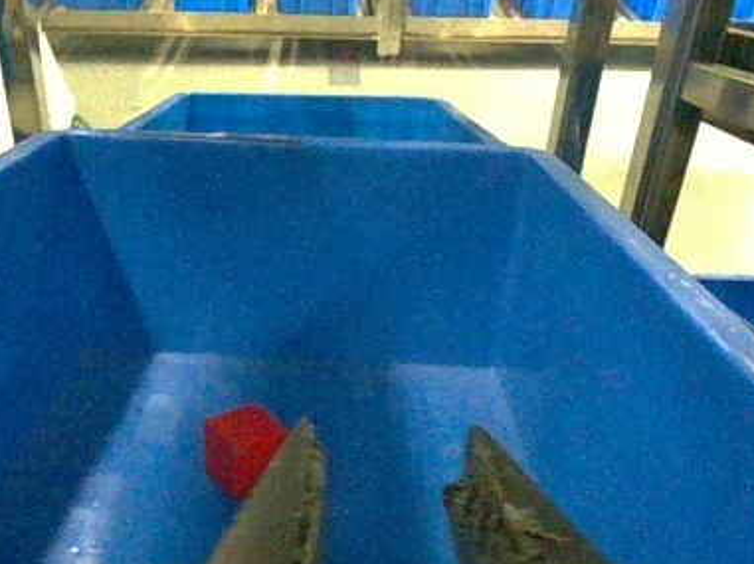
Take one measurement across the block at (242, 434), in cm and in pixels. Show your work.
Real size: about 5.1 cm
Edges: (211, 480), (261, 407)
Apparent size = sqrt((261 - 211)^2 + (480 - 407)^2) = 88 px
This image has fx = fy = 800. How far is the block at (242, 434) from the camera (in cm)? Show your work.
Depth = focal length * real size / apparent size = 800 * 5.1 / 88 = 46.4 cm
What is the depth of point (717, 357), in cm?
26.4
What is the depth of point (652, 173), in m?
0.906
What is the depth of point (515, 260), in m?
0.552
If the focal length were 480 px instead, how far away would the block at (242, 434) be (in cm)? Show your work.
Depth = focal length * real size / apparent size = 480 * 5.1 / 88 = 27.8 cm
